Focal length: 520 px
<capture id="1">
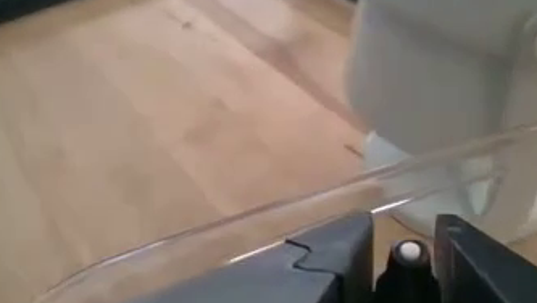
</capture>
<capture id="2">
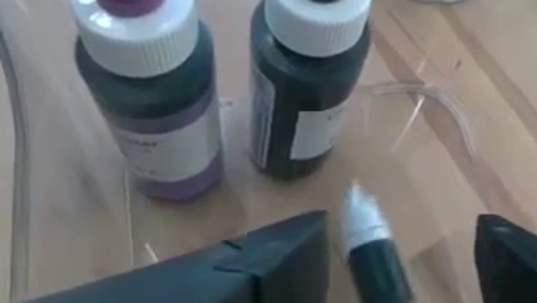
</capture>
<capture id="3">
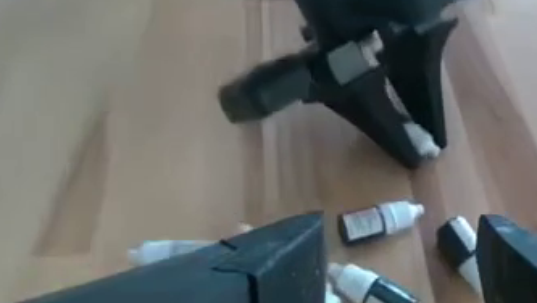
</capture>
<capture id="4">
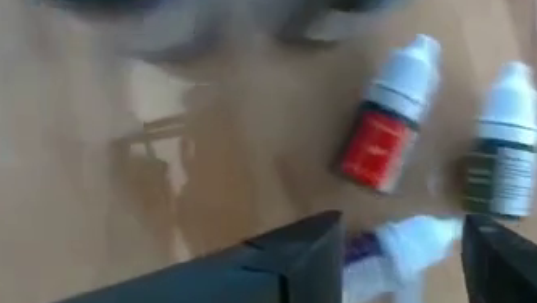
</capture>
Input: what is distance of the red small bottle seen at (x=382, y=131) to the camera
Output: 6.1 in.
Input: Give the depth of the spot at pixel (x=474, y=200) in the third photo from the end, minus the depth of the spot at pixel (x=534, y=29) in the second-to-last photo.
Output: -6.4 in.
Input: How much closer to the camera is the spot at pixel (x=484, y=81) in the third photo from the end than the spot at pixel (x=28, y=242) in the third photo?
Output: 2.9 in.
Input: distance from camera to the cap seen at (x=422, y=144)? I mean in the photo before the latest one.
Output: 12.3 in.
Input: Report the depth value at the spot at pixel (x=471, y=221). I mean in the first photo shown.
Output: 8.6 in.
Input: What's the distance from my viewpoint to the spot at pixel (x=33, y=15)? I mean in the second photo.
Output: 9.8 in.
